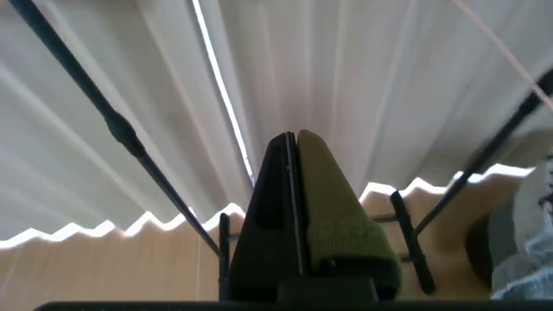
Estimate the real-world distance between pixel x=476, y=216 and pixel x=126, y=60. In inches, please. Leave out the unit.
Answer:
51.2
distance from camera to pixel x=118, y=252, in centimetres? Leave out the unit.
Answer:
117.6
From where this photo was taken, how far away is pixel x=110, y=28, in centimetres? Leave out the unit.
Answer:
50.1
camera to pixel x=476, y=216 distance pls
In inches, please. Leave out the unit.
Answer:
43.8
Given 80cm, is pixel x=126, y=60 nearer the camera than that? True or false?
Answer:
True
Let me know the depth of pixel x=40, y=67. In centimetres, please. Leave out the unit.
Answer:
54.1
